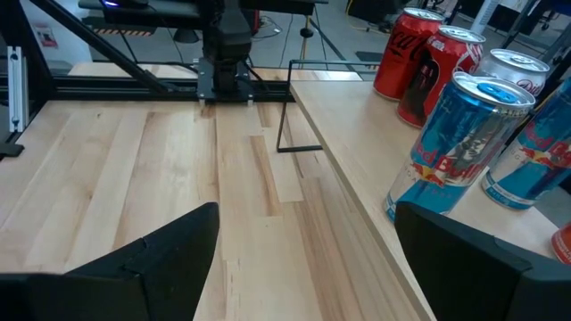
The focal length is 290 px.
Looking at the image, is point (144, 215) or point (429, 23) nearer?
point (429, 23)

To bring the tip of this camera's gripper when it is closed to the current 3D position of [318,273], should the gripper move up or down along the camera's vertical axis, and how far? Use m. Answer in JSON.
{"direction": "down", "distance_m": 0.128}

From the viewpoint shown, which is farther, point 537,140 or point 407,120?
point 407,120

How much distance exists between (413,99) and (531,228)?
19.6cm

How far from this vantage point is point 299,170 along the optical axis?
0.525 metres

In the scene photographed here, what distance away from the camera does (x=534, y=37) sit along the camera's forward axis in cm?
377.2

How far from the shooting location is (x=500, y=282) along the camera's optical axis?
0.062 metres

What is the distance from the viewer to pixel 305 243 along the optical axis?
1.350ft

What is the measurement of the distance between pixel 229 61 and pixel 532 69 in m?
0.497

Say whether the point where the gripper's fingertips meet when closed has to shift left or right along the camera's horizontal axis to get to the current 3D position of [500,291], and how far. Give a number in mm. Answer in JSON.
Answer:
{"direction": "right", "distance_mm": 36}

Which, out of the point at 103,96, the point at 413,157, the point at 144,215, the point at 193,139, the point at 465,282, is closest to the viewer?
the point at 465,282

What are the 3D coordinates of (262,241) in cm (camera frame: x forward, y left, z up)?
(40.6, 2.9, -11.1)

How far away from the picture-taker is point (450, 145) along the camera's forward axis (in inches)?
8.04

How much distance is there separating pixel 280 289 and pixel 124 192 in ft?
0.900

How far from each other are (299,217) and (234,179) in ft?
0.416

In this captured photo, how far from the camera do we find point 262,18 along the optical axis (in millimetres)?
3693

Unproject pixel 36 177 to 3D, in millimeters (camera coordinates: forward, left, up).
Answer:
(435, 374, -24)

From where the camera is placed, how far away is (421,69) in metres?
0.365

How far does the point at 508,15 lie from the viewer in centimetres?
388.5

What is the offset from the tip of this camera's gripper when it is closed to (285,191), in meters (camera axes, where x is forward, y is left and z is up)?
(0.373, 0.007, -0.030)

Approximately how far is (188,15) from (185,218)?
40.07 inches

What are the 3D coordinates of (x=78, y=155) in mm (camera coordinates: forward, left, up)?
(482, 342, 11)

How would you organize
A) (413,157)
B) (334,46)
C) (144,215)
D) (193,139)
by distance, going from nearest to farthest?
(413,157)
(144,215)
(193,139)
(334,46)

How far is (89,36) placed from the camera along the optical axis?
0.524 metres

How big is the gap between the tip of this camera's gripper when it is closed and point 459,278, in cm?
5.1

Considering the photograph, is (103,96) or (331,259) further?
(103,96)

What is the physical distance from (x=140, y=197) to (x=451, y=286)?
44.2 centimetres
